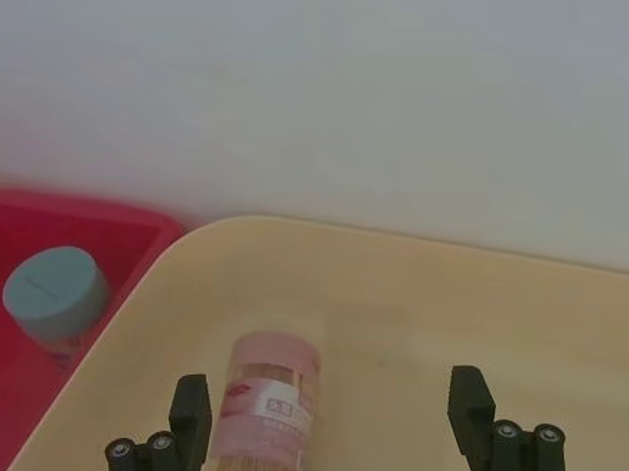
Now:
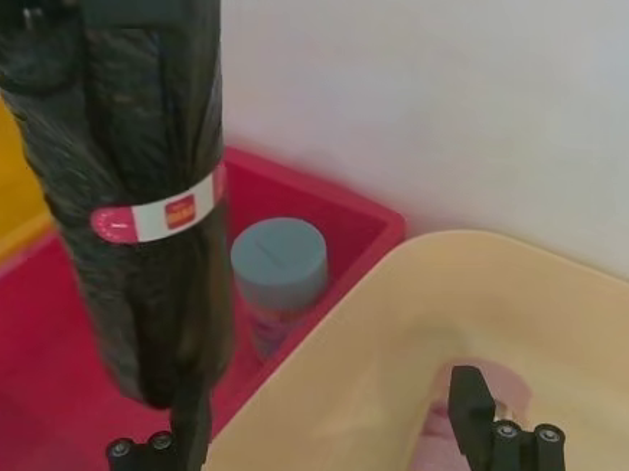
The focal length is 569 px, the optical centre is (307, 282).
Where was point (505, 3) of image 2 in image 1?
[184, 6]
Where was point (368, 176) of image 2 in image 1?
[140, 187]
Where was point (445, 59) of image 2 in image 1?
[158, 65]
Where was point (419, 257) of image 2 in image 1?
[194, 253]
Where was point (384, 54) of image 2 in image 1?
[106, 70]
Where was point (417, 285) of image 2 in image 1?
[204, 279]
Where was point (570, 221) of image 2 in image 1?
[315, 187]
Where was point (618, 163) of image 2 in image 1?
[328, 128]
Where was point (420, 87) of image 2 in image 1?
[149, 95]
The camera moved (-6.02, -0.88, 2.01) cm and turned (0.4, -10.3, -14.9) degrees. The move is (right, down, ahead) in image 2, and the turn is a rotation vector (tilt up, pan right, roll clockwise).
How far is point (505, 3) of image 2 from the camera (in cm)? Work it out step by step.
In image 1: (184, 6)
Lens distortion: small
With the camera's turn undone = (184, 6) rotated by (-0.4, 10.3, 14.9) degrees = (360, 5)
Parallax in x = 360 − 505 = -145 px
Pixels from centre = 360 − 307 = 53 px
Depth = (focal length × move right − pixels from centre × move ahead) / parallax = (569 × (-6.02) − 53 × 2.01) / (-145) = (-3425.38 − 106.53) / (-145) = -3531.91 / (-145) = 24.4 cm
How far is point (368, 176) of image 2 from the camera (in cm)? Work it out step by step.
In image 1: (140, 187)
Lens distortion: small
With the camera's turn undone = (140, 187) rotated by (-0.4, 10.3, 14.9) degrees = (274, 168)
Parallax in x = 274 − 368 = -94 px
Pixels from centre = 274 − 307 = -33 px
Depth = (focal length × move right − pixels from centre × move ahead) / parallax = (569 × (-6.02) − (-33) × 2.01) / (-94) = (-3425.38 − (-66.33)) / (-94) = -3359.05 / (-94) = 35.7 cm
